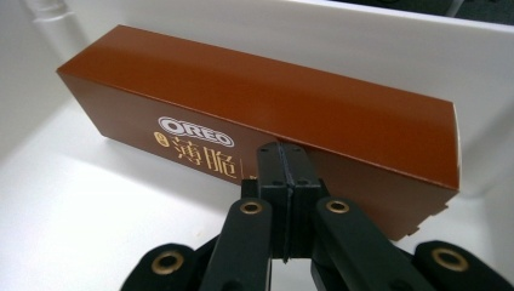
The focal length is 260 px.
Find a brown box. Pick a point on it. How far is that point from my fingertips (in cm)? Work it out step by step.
Where the fingertips would meet: pixel (277, 161), depth ≈ 11.2 cm
Brown box: pixel (192, 100), depth ≈ 12.1 cm
Forward = object depth - fingertip depth = 12.1 - 11.2 = 0.9 cm
Right of the fingertips ≈ -3.8 cm
Down from the fingertips ≈ -2.7 cm
Distance = √(forward² + right² + down²) = √(0.9² + (-3.8)² + (-2.7)²) = 4.7 cm
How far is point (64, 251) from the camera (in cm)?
13.7
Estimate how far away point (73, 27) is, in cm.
17.3
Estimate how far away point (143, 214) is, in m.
0.15
